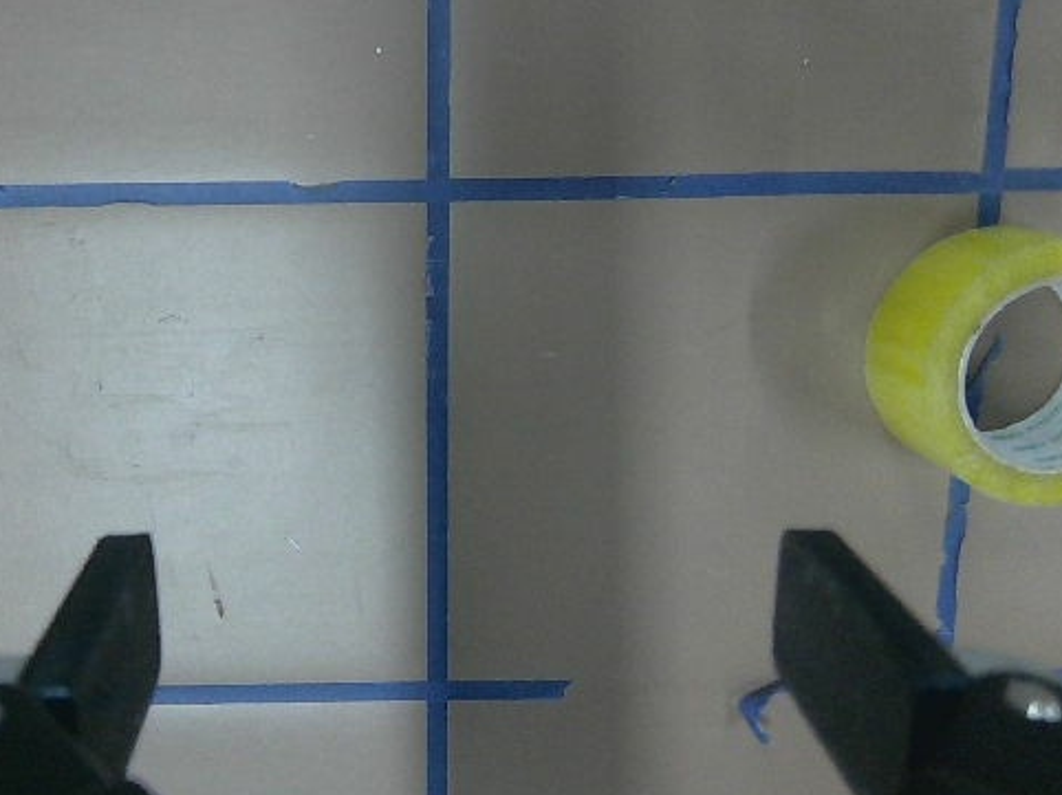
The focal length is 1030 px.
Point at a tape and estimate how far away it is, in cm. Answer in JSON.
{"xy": [933, 313], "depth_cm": 42.2}
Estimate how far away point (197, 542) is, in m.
0.475
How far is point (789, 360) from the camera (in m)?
0.462
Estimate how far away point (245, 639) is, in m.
0.484
